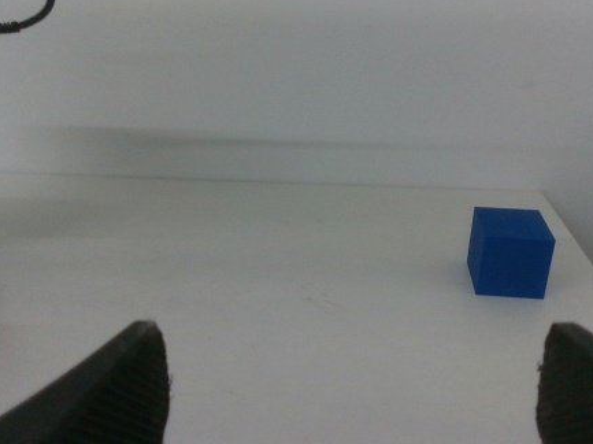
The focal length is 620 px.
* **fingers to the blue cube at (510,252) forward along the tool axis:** 33 cm
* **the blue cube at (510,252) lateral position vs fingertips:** 13 cm to the right
